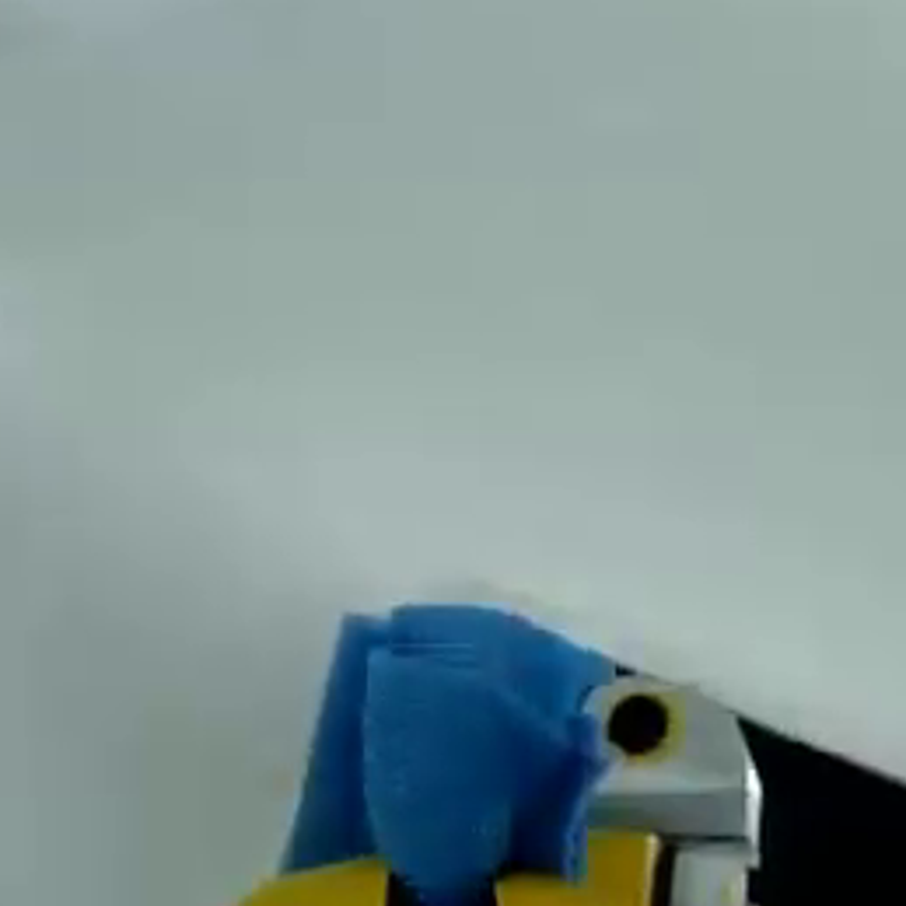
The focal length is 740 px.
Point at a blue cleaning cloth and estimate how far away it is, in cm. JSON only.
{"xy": [453, 753], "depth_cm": 10.2}
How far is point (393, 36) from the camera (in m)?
0.20
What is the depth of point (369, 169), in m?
0.19
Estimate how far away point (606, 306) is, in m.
0.16
